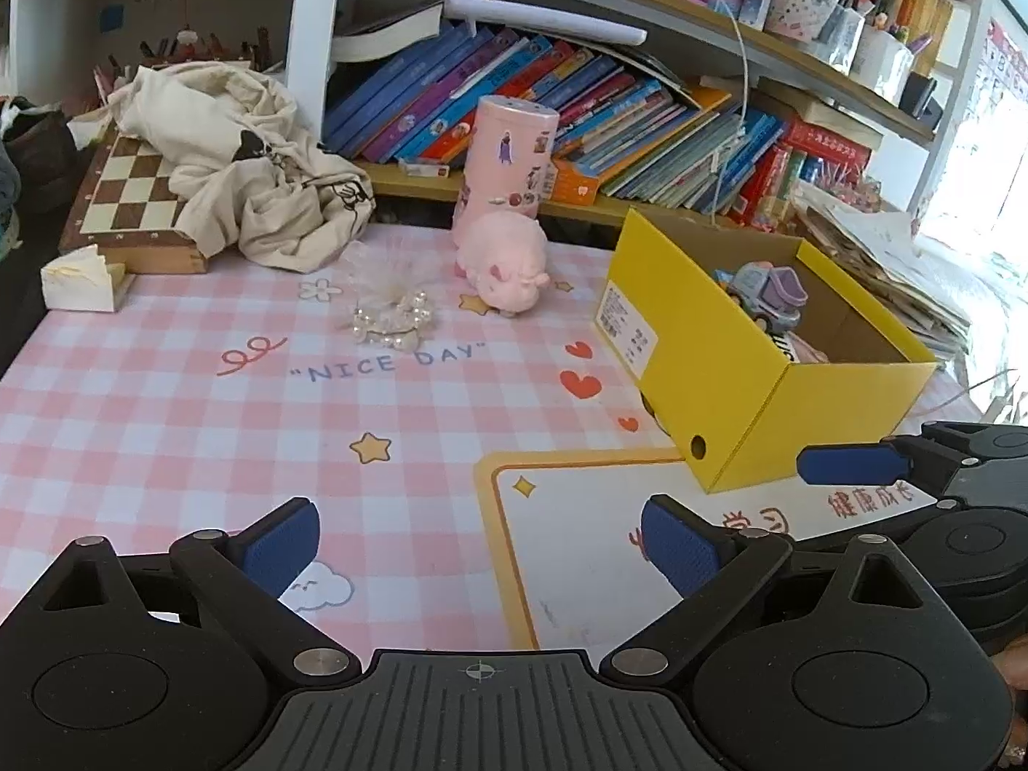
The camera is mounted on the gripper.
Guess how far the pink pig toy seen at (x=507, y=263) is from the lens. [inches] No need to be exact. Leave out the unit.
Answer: 18
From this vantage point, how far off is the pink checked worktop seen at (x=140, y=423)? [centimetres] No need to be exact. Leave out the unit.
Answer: 31
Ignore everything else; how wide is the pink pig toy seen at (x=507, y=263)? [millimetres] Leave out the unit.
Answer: 83
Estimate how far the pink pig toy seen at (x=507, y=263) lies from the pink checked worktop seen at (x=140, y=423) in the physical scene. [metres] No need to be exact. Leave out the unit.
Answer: 0.31
